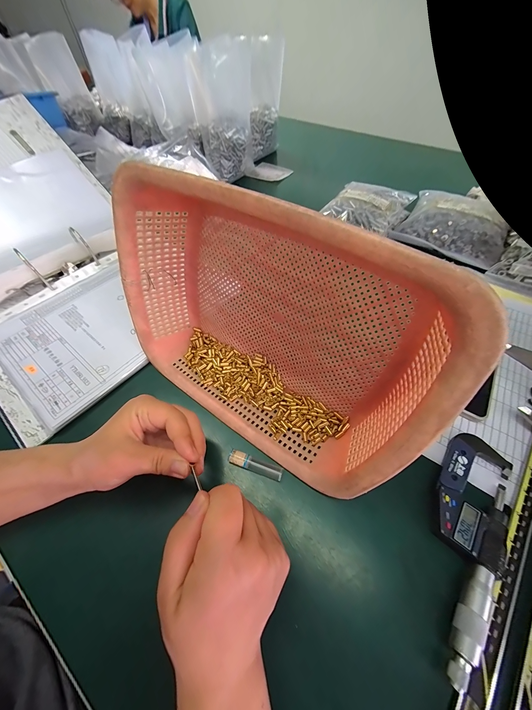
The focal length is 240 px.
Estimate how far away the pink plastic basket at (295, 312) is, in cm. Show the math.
Opposite edges: (113, 199), (504, 350)
True size ≈ 39.5 cm
Apparent size = √((504 − 113)² + (350 − 199)²) = 419 px
Depth = focal length × true size / apparent size = 240 × 39.5 / 419 = 22.6 cm
